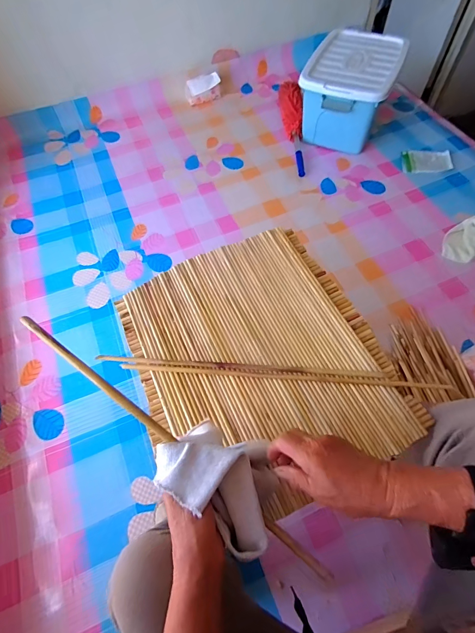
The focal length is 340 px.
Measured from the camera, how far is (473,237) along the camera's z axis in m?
1.00

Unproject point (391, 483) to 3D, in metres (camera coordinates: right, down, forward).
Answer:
(0.145, 0.157, 0.317)

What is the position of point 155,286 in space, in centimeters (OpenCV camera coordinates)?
(-16.9, -6.2, 69.5)

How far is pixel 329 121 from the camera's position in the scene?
3.836 feet

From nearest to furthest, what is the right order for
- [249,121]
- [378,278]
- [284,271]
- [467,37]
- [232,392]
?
[232,392] < [284,271] < [378,278] < [249,121] < [467,37]

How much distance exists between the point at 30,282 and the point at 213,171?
723 millimetres

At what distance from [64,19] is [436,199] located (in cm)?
147.6

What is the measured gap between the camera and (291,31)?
146.3cm

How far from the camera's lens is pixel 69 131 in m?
1.31

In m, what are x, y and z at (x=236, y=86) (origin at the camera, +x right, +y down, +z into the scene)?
(-0.003, -0.968, 1.424)

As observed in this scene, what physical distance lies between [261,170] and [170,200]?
0.35 metres

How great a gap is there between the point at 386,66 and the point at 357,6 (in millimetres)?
521

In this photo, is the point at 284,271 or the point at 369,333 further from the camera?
the point at 284,271

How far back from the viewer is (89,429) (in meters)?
0.85

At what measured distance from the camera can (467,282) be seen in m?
0.97

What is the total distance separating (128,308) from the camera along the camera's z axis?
2.205 ft

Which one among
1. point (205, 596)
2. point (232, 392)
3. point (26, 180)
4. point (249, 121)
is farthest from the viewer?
point (249, 121)

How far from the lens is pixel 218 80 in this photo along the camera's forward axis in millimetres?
1340

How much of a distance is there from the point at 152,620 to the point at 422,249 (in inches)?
42.79

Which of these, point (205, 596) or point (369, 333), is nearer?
point (205, 596)

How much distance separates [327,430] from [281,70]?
162.2cm

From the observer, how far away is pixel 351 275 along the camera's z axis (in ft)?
3.41

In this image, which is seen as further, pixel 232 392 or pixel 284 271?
pixel 284 271
